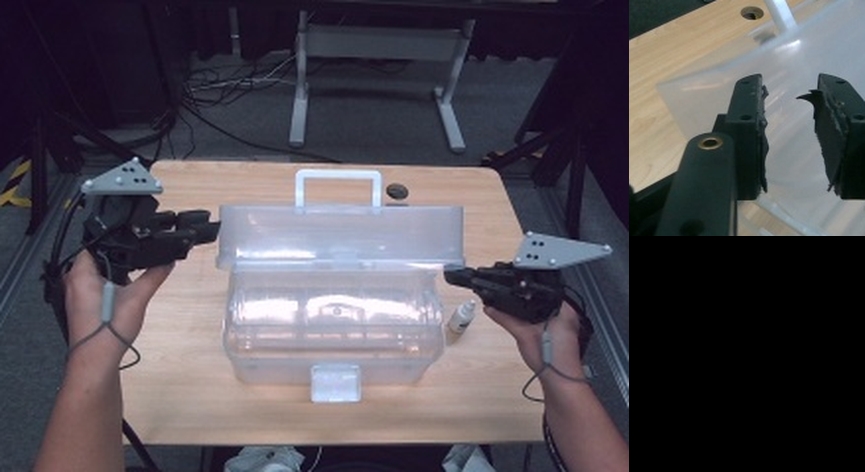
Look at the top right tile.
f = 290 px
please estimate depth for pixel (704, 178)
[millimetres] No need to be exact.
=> Around 65 mm.
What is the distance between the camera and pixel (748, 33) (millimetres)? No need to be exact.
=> Looks like 549 mm.
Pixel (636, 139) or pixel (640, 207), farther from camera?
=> Pixel (636, 139).
